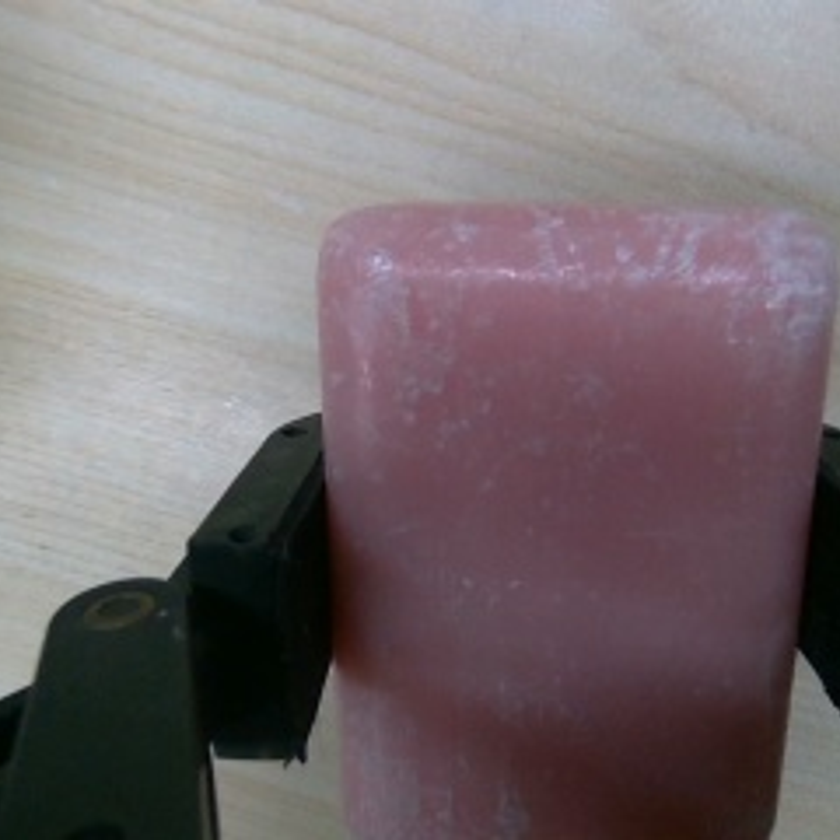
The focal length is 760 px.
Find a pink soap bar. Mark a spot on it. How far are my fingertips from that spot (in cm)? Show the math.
Where the fingertips would meet: pixel (548, 478), depth ≈ 11.2 cm
Pink soap bar: pixel (575, 351), depth ≈ 7.1 cm
Ahead = object depth - fingertip depth = 7.1 - 11.2 = -4.1 cm
Right of the fingertips ≈ -0.1 cm
Down from the fingertips ≈ -1.5 cm
Distance = √(ahead² + right² + down²) = √((-4.1)² + (-0.1)² + (-1.5)²) = 4.4 cm
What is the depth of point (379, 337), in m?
0.073
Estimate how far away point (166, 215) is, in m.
0.119
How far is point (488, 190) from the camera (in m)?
0.115
